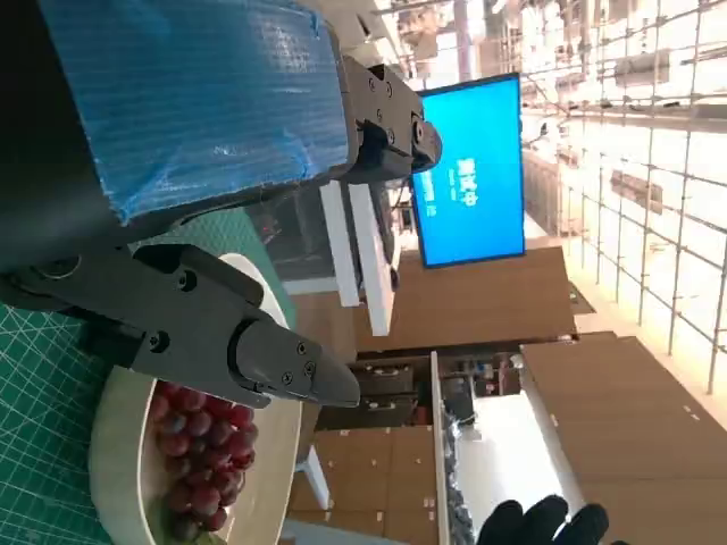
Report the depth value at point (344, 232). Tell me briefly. Point (344, 232) appears at a camera distance of 139.2 cm.
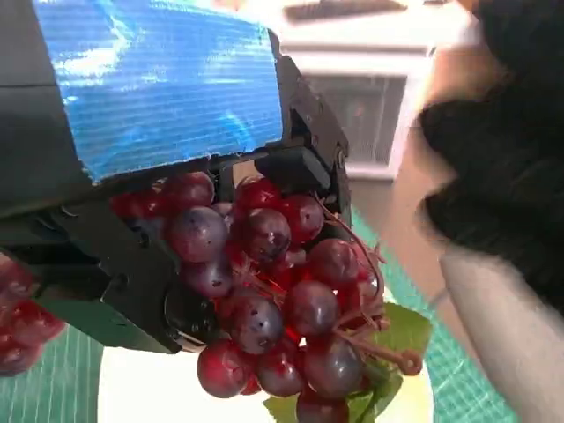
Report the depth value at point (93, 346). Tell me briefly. Point (93, 346) appears at a camera distance of 32.4 cm.
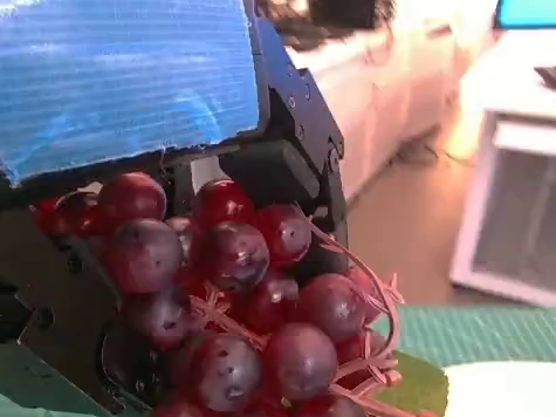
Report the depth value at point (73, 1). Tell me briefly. Point (73, 1) appears at a camera distance of 5.4 cm.
